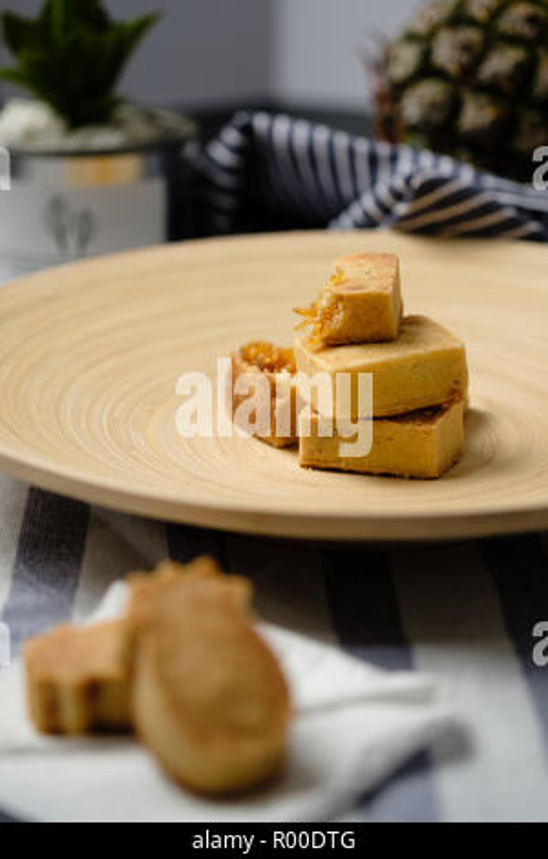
Between the golden brown cake at 209,693 and the stack of pineapple cake at 373,353, which is at greater depth?
Answer:
stack of pineapple cake
Before I do anything, I need to know how wide the golden brown cake at 209,693 is. Use millimeters. Digits only.
Answer:
37
I'm about to grab the stack of pineapple cake at 373,353. How wide is it? Use millimeters. Digits only.
Answer:
66
Taking depth into account, what's the distance between the golden brown cake at 209,693 and the stack of pineapple cake at 373,353? Use millimeters. Digits only.
Answer:
191
